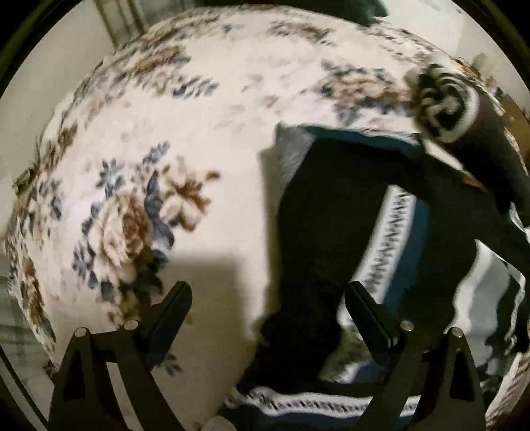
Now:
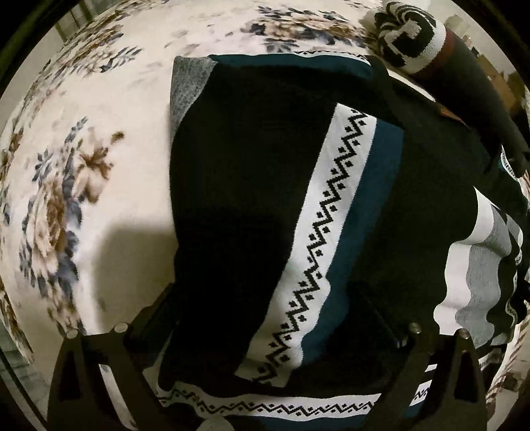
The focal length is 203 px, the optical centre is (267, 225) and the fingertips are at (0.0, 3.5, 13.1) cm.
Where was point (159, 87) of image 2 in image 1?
[247, 134]
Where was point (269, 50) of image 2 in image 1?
[339, 120]
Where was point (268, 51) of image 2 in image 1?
[339, 121]
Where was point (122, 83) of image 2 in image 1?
[205, 118]
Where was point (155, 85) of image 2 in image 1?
[243, 132]
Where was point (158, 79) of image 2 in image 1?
[245, 126]
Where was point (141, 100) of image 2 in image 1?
[231, 144]
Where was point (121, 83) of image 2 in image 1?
[203, 118]
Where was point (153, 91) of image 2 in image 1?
[242, 137]
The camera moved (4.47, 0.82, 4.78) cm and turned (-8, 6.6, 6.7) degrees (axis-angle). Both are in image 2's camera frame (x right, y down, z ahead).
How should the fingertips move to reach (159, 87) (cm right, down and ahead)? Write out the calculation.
Match in image 1: (247, 134)
Lens distortion: too large to triangulate
Estimated depth: about 14.0 cm
Right of the camera: about -10.3 cm
Down from the camera: about -13.2 cm
Offset = (right, down, depth) - fingertips = (-10.3, -13.2, 14.0) - (0.0, 3.5, 13.1) = (-10.3, -16.7, 0.9) cm
Is that point where the fingertips would close? no
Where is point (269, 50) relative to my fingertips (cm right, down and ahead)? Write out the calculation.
Match in image 1: (339, 120)
Lens distortion: too large to triangulate
Estimated depth: about 15.2 cm
Right of the camera: about 0.2 cm
Down from the camera: about -18.1 cm
Offset = (right, down, depth) - fingertips = (0.2, -18.1, 15.2) - (0.0, 3.5, 13.1) = (0.2, -21.6, 2.1) cm
Is that point where the fingertips would close? no
